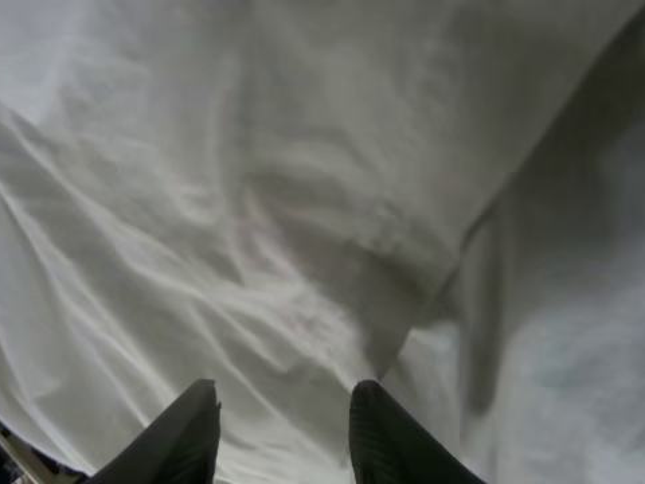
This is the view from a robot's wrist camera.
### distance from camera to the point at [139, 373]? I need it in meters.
0.184 meters.

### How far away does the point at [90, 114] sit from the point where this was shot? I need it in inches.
5.2 inches.

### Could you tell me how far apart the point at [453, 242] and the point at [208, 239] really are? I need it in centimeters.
7.3 centimeters.

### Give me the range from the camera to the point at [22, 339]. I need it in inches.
8.4 inches.

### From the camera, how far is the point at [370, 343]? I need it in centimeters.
11.4 centimeters.

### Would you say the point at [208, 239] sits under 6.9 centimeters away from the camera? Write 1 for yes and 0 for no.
0

